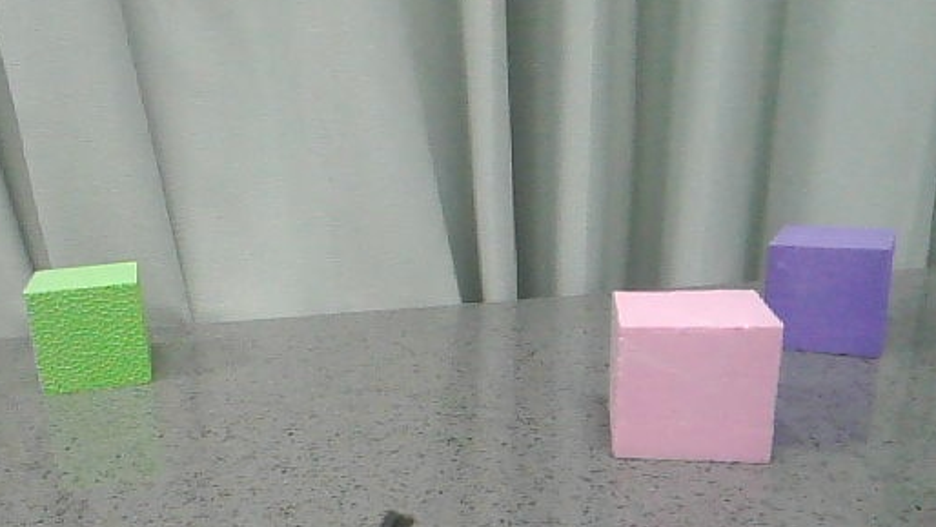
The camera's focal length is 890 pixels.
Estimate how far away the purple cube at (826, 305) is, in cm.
51.0
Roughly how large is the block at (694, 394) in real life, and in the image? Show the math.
Real size: about 7.7 cm
Edges: (692, 458), (698, 290)
Size in pixels = sqrt((698 - 692)^2 + (458 - 290)^2) = 168 px
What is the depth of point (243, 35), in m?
0.586
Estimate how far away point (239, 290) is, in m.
0.644
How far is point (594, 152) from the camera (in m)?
0.623
